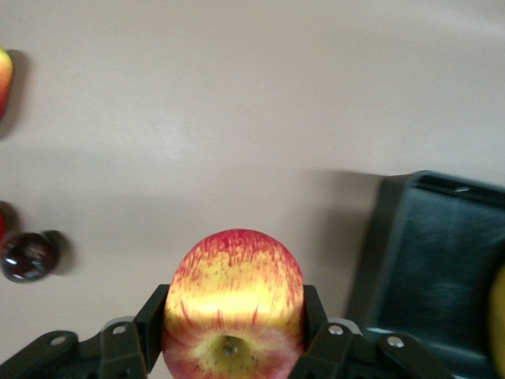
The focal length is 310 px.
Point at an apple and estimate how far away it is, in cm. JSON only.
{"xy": [233, 315], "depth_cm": 11.6}
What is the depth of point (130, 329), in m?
0.112
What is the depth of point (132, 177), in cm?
37.9
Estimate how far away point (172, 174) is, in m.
0.374
